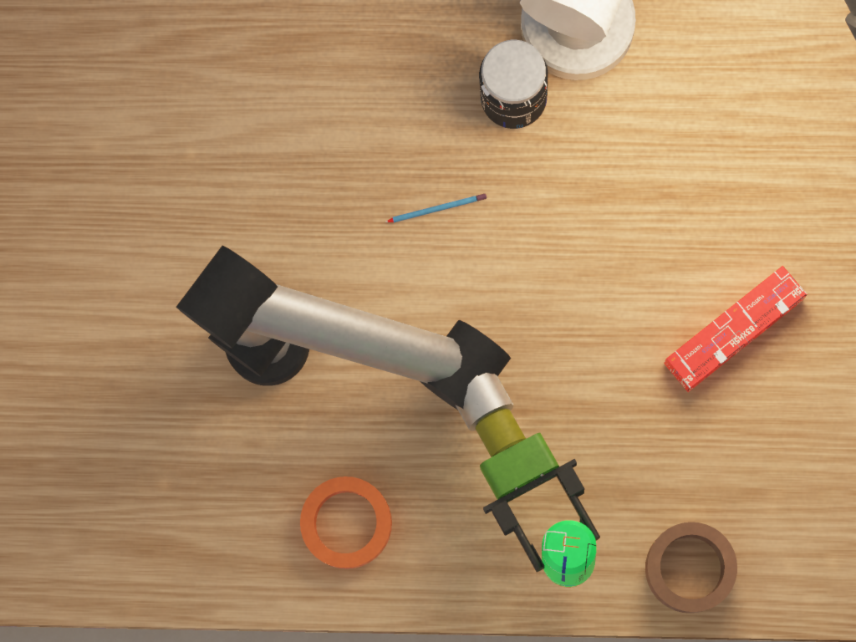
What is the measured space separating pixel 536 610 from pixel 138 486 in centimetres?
51.1

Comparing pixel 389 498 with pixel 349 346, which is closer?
pixel 349 346

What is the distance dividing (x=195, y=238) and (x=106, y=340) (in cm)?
16.9

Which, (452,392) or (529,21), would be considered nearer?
(452,392)

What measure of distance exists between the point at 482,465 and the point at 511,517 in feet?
0.23

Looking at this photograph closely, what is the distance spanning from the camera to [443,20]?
2.60m

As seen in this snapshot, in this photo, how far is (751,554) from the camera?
2.46 m

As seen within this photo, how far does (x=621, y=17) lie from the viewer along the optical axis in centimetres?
254.8

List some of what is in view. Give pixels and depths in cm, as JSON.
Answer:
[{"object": "box", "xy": [735, 328], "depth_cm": 247.0}]

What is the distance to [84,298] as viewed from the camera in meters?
2.55

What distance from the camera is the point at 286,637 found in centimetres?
307.4

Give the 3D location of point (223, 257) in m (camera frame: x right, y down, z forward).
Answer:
(-0.224, -0.069, 2.236)

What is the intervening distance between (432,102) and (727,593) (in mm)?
712

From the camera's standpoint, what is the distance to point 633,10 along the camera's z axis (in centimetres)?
255.1

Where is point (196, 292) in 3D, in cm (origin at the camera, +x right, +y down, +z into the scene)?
(-25.3, -3.2, 223.1)

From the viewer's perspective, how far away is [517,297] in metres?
2.53

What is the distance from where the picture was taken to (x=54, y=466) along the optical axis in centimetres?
251.9
